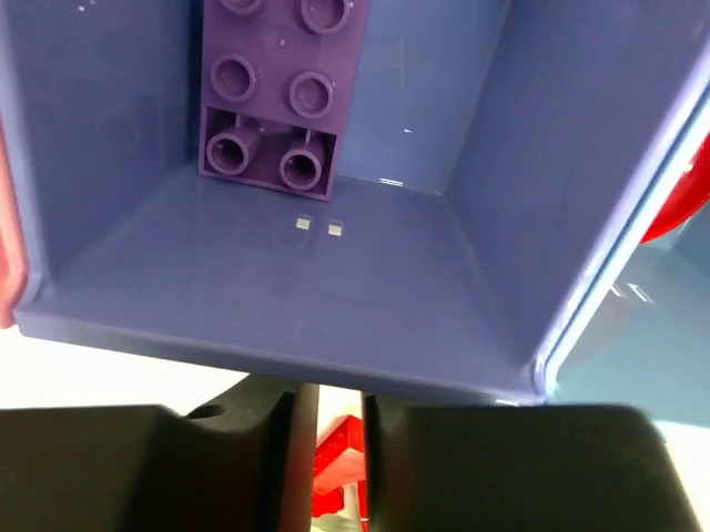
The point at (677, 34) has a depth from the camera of 50 millimeters.
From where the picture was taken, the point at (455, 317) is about 80 millimeters away.
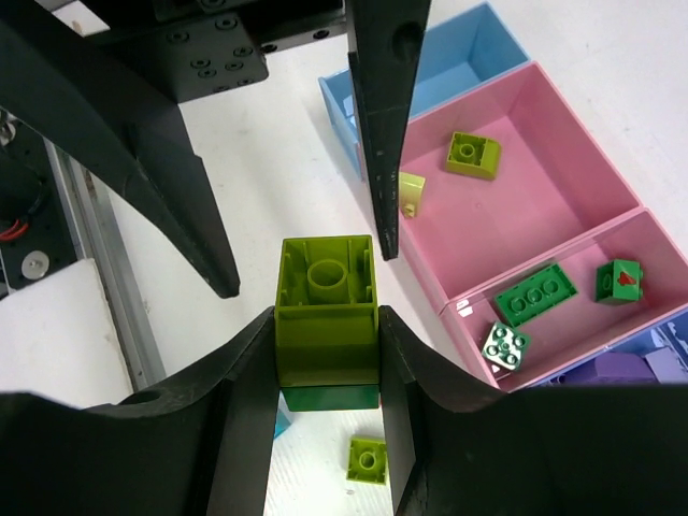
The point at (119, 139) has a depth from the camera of 111 millimeters.
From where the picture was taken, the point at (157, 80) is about 143 millimeters away.
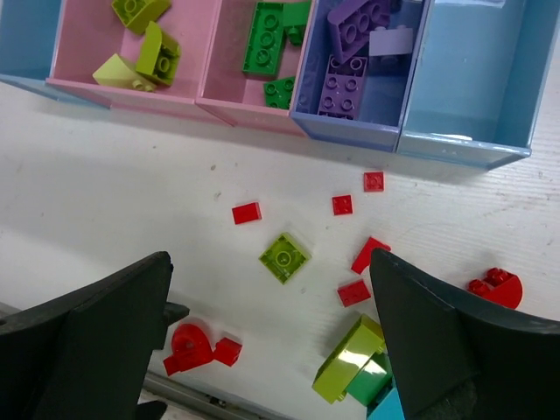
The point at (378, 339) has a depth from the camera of 247 millimeters.
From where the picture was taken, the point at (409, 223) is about 286 millimeters away.
